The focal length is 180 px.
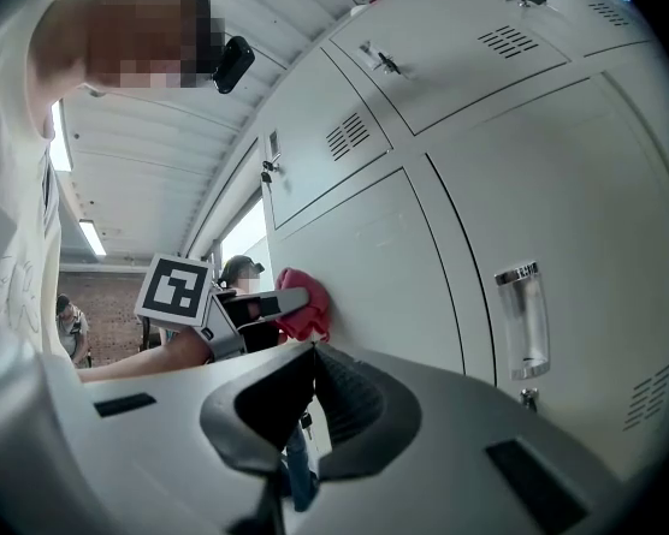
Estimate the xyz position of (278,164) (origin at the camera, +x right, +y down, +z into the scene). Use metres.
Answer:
(-0.122, -0.231, 0.356)

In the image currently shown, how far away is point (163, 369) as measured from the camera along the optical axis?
117 millimetres

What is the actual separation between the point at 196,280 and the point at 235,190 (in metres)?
2.007

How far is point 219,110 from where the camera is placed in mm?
1035

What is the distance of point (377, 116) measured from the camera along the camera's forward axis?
0.213 meters

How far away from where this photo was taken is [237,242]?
2203mm

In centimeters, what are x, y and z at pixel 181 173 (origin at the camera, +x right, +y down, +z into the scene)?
(-169.5, -104.1, 146.1)

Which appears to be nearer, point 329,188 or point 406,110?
point 406,110

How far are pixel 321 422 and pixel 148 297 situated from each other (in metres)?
0.311

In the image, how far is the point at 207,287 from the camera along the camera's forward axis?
0.485 feet

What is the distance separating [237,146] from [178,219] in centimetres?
178.1

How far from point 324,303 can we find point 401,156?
216 millimetres

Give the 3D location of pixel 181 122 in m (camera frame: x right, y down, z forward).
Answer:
(-1.294, -1.252, 0.959)

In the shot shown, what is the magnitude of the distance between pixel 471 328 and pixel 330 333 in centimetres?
18.3

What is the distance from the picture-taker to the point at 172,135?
1.024 metres

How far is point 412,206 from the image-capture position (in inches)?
7.67

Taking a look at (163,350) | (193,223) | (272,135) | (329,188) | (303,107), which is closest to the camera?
(163,350)

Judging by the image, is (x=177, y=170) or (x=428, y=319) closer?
(x=428, y=319)

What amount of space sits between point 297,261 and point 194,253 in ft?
11.606

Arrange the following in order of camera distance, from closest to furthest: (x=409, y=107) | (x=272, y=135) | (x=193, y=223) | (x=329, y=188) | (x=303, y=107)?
1. (x=409, y=107)
2. (x=329, y=188)
3. (x=303, y=107)
4. (x=272, y=135)
5. (x=193, y=223)

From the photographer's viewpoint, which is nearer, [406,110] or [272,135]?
[406,110]

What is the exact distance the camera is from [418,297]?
0.632 ft

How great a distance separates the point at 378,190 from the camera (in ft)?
0.720
